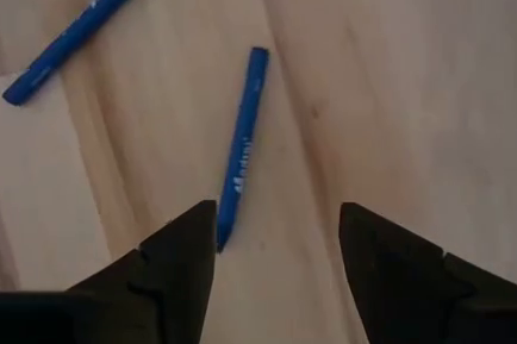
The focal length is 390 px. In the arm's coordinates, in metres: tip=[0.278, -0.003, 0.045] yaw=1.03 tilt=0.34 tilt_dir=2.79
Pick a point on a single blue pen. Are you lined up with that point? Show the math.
Single blue pen: at (238, 149)
Where the gripper would land: (282, 198)
Gap right in the picture ~ -0.019 m
Gap up in the picture ~ 0.021 m
Picture right, in the arm's axes = (cos(yaw), sin(yaw)) = (cos(1.03), sin(1.03)) = (0.515, 0.857)
Picture up, in the arm's axes = (-sin(yaw), cos(yaw)) = (-0.857, 0.515)
Move = gap right * picture right + gap up * picture up = -0.019 * (0.515, 0.857) + 0.021 * (-0.857, 0.515) = (-0.028, -0.005) m
New position = tip + move = (0.278, -0.003) + (-0.028, -0.005) = (0.250, -0.008) m
Length of the move = sqrt((-0.028)**2 + (-0.005)**2) = 0.028 m
Lined up (within 0.02 m)? 0.028 >= 0.02, so no
